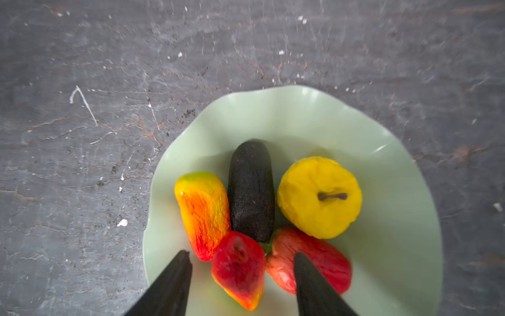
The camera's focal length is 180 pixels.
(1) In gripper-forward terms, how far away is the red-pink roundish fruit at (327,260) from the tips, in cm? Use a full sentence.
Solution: The remaining forward travel before the fingers are even with the red-pink roundish fruit at (327,260) is 3.4 cm.
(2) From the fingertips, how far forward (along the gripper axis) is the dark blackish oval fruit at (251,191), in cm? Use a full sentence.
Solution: Along the tool axis, the dark blackish oval fruit at (251,191) sits beyond the tool tip by 6.8 cm.
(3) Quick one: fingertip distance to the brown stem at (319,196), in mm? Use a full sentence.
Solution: Measured from the fingertips, the brown stem at (319,196) is 79 mm away.
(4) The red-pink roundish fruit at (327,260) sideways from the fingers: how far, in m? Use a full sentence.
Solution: For the fingers to line up with the red-pink roundish fruit at (327,260), the hand should shift 0.071 m to the right.
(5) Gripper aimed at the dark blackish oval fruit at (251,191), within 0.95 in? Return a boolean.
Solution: True
